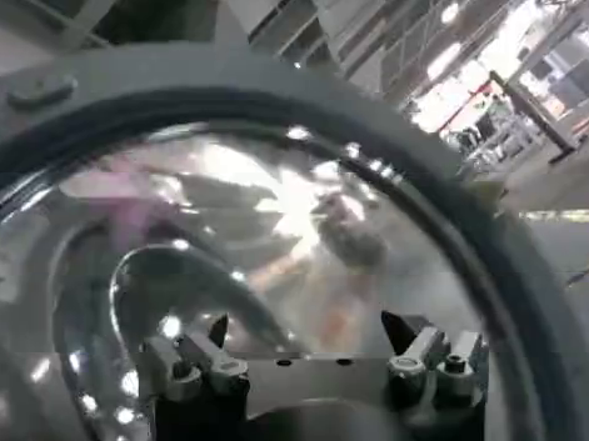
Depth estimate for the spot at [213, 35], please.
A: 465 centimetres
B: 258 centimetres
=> A
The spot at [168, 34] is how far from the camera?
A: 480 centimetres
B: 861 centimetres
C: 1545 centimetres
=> A
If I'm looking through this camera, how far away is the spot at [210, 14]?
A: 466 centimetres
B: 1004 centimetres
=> A
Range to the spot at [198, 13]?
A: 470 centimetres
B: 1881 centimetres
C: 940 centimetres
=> A
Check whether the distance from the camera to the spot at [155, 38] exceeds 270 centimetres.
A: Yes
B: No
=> A
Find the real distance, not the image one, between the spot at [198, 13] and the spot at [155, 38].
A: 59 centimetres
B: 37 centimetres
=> A
